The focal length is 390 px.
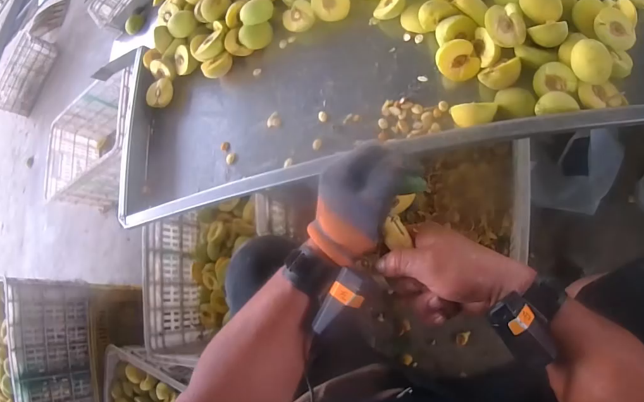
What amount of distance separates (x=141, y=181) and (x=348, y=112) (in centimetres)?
42.8

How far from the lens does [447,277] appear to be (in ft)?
1.070

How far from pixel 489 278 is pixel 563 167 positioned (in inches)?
23.19

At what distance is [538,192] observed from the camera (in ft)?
2.633

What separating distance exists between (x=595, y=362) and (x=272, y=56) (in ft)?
2.118

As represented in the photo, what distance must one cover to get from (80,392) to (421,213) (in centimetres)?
98.1

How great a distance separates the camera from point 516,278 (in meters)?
0.321

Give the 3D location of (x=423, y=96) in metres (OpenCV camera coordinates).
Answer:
(0.140, -0.152, 0.530)

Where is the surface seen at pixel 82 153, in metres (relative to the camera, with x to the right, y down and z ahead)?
(-0.960, -0.224, 1.350)

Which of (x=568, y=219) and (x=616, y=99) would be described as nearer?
(x=616, y=99)

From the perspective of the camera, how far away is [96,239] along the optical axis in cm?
131.2

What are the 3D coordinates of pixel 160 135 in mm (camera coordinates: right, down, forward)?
(-320, -137, 724)

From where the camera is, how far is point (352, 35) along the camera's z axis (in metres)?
0.591

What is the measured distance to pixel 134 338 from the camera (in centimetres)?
99.2

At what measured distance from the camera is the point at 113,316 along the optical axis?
0.954 meters

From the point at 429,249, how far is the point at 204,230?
0.802 m

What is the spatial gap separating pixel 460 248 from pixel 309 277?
145mm

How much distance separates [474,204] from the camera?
0.809 m

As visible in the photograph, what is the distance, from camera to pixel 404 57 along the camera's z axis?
0.548 meters
